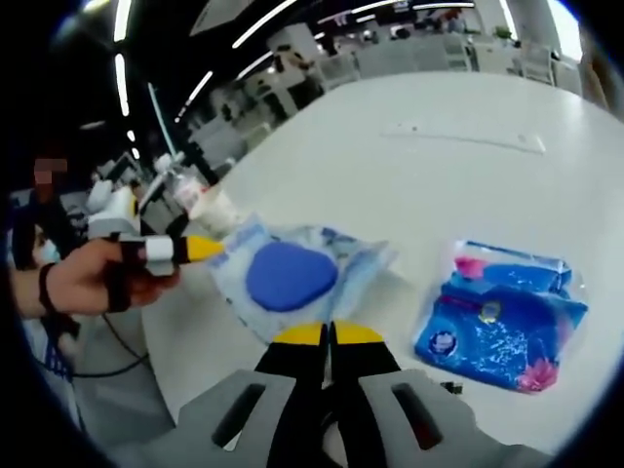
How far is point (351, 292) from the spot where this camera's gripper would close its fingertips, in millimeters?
20

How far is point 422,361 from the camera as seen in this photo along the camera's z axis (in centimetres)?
11.1

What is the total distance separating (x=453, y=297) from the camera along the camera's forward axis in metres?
0.109

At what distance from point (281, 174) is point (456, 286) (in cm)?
36.1

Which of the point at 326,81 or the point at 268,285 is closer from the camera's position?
the point at 268,285

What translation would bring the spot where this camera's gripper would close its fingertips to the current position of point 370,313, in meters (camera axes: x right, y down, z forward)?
(0.029, 0.013, 0.027)

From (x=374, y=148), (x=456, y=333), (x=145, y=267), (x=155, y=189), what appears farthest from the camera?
(x=155, y=189)

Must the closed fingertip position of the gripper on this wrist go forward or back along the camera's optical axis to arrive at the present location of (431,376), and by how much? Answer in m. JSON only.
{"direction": "back", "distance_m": 0.027}

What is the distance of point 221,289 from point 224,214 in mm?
102

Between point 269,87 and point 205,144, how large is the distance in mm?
2421

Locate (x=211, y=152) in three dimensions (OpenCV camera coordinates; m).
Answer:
(-0.942, -0.661, 1.511)

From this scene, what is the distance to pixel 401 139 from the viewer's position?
298mm

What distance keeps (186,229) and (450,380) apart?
57.6cm

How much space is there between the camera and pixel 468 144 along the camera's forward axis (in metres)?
0.225

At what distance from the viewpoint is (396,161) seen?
0.266 metres

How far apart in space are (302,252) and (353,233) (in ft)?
0.194

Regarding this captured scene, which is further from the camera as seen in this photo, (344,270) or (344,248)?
(344,248)

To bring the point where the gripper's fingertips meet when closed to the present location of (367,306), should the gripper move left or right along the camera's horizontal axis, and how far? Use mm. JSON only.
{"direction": "right", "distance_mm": 27}

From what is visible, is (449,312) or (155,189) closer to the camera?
(449,312)

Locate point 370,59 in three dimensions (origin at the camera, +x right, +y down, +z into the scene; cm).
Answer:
(23.8, -80.6, 71.5)

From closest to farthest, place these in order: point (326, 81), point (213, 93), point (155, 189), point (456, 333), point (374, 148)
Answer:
point (456, 333), point (374, 148), point (155, 189), point (326, 81), point (213, 93)

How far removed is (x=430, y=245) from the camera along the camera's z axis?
0.552ft

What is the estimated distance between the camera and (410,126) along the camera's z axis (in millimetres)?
316

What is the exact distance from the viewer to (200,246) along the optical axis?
0.667ft

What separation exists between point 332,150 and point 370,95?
36.4cm

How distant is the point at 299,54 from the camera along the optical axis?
2.375m

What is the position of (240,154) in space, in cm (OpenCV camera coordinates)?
(-71.2, -66.4, 165.0)
